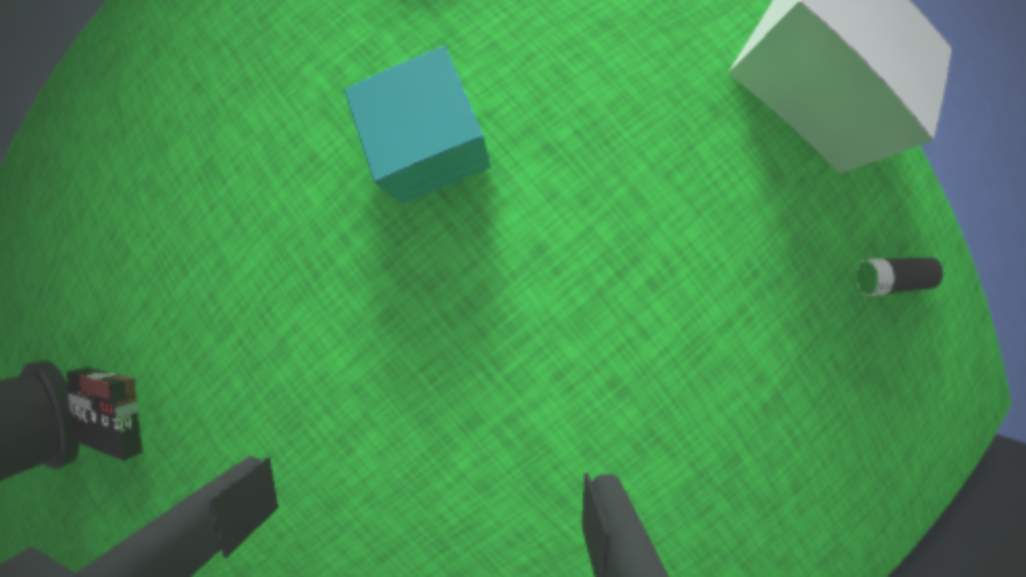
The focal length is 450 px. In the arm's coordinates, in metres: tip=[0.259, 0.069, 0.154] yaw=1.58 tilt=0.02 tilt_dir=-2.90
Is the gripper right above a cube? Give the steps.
Cube: pixel (417, 128)
Going straight down, the gripper lands at: (461, 407)
Offset right in the picture: about -0.012 m
Offset up in the picture: about 0.123 m
Picture right, in the arm's axes = (cos(yaw), sin(yaw)) = (cos(1.58), sin(1.58)) = (-0.009, 1.000)
Picture up, in the arm's axes = (-sin(yaw), cos(yaw)) = (-1.000, -0.009)
Move = offset right * picture right + offset up * picture up = -0.012 * (-0.009, 1.000) + 0.123 * (-1.000, -0.009) = (-0.123, -0.013) m
Target = tip + move = (0.259, 0.069) + (-0.123, -0.013) = (0.136, 0.056) m
Length of the move = sqrt((-0.123)^2 + (-0.013)^2) = 0.124 m
Lined up (within 0.02 m)? 0.124 >= 0.02, so no
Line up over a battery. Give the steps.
Battery: pixel (898, 276)
Going straight down, the gripper lands at: (461, 407)
Offset right in the picture: about 0.248 m
Offset up in the picture: about 0.069 m
Picture right, in the arm's axes = (cos(yaw), sin(yaw)) = (cos(1.58), sin(1.58)) = (-0.009, 1.000)
Picture up, in the arm's axes = (-sin(yaw), cos(yaw)) = (-1.000, -0.009)
Move = offset right * picture right + offset up * picture up = 0.248 * (-0.009, 1.000) + 0.069 * (-1.000, -0.009) = (-0.071, 0.247) m
Target = tip + move = (0.259, 0.069) + (-0.071, 0.247) = (0.188, 0.316) m
Length of the move = sqrt((-0.071)^2 + 0.247^2) = 0.257 m
Lined up to begin with (within 0.02 m)? 0.257 >= 0.02, so no
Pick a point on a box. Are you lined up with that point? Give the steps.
Box: pixel (848, 61)
Going straight down, the gripper lands at: (461, 407)
Offset right in the picture: about 0.175 m
Offset up in the picture: about 0.161 m
Picture right, in the arm's axes = (cos(yaw), sin(yaw)) = (cos(1.58), sin(1.58)) = (-0.009, 1.000)
Picture up, in the arm's axes = (-sin(yaw), cos(yaw)) = (-1.000, -0.009)
Move = offset right * picture right + offset up * picture up = 0.175 * (-0.009, 1.000) + 0.161 * (-1.000, -0.009) = (-0.163, 0.174) m
Target = tip + move = (0.259, 0.069) + (-0.163, 0.174) = (0.096, 0.243) m
Length of the move = sqrt((-0.163)^2 + 0.174^2) = 0.238 m
Lined up (within 0.02 m)? 0.238 >= 0.02, so no
